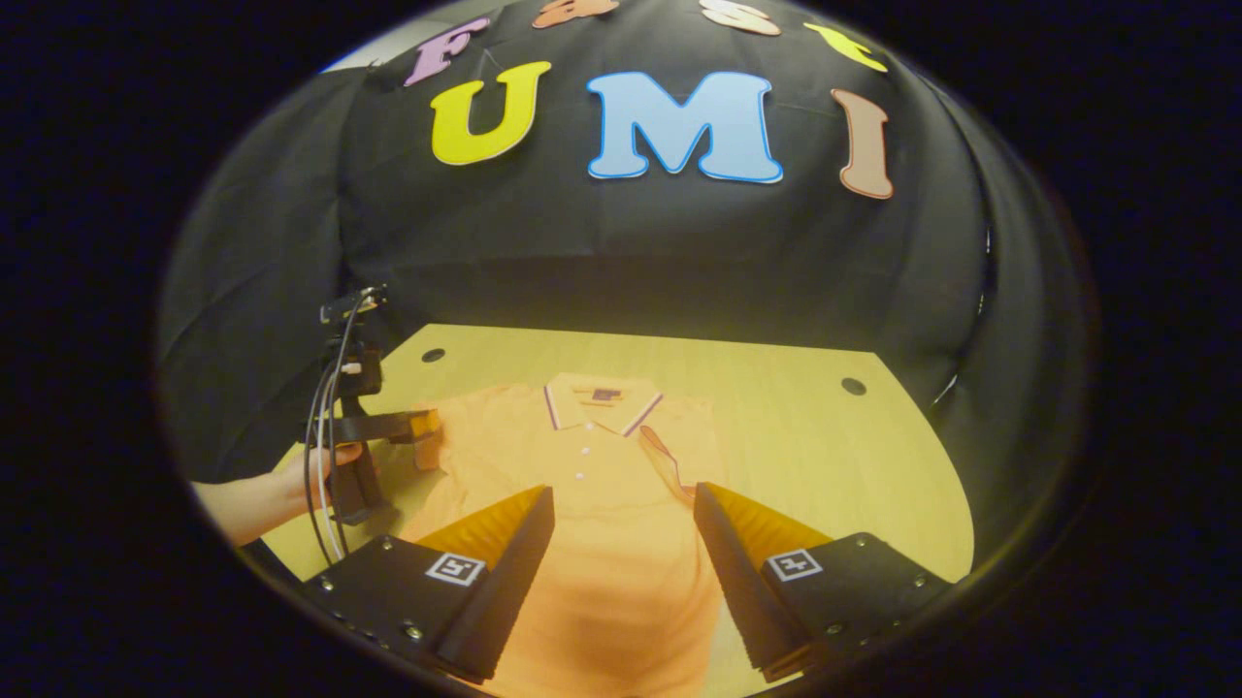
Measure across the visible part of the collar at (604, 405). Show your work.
Real span ≈ 15.5 cm
Endpoints: (546, 400), (652, 409)
Span in the image = √((652 - 546)² + (409 - 400)²) = 106 px
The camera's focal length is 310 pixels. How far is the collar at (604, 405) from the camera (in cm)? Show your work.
Depth = focal length · real span / span in the image = 310 · 15.5 / 106 = 45.3 cm
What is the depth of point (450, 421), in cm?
40.5
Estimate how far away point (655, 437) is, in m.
0.355
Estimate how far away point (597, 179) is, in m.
0.482
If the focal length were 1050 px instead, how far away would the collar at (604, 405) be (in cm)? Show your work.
Depth = focal length · real span / span in the image = 1050 · 15.5 / 106 = 153.5 cm
